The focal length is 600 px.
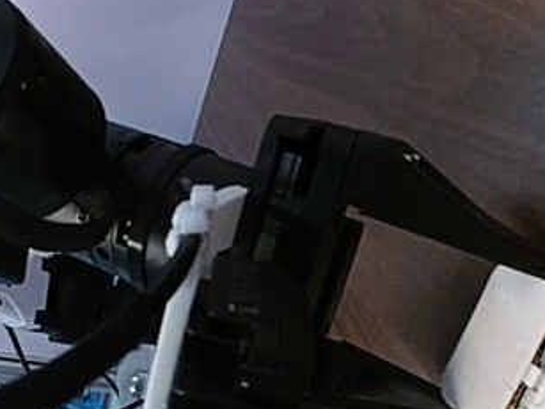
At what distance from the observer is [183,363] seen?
107 millimetres

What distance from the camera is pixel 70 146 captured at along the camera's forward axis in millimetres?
179

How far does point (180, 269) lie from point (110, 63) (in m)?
0.61

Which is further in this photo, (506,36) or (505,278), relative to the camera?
(506,36)

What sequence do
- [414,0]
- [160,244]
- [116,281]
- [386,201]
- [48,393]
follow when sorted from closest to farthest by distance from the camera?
[48,393] < [386,201] < [160,244] < [414,0] < [116,281]

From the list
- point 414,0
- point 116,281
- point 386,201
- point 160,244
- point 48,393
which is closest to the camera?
point 48,393

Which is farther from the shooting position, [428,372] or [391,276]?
[391,276]

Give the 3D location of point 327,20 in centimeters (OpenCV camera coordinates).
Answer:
(3.8, -12.6, 40.1)

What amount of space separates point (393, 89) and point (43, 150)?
19.5 centimetres

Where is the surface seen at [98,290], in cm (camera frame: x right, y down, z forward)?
(-15.7, 7.7, 52.5)

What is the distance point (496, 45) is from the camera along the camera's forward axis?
0.24 meters

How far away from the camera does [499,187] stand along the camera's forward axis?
223mm

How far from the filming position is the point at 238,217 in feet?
0.60

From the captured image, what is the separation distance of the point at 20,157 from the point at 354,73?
0.762 ft

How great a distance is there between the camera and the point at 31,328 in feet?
1.56

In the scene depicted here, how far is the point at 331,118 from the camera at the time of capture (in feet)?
1.21

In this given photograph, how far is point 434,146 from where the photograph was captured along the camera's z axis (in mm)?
268

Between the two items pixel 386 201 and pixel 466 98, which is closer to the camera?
pixel 386 201

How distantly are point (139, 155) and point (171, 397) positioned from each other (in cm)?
12.3

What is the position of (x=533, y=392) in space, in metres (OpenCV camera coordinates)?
(0.081, 0.056, 0.167)

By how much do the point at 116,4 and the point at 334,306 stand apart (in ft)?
1.75

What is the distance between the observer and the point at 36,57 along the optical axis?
15.4cm

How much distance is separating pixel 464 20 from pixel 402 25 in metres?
0.05
